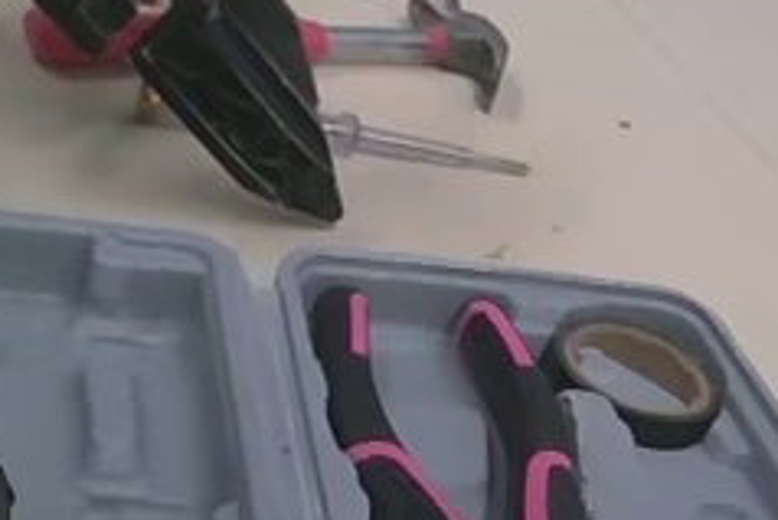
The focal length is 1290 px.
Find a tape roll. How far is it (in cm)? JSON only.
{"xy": [625, 364], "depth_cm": 32.3}
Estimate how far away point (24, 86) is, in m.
0.384
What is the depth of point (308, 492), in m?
0.249
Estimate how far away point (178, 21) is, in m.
0.331
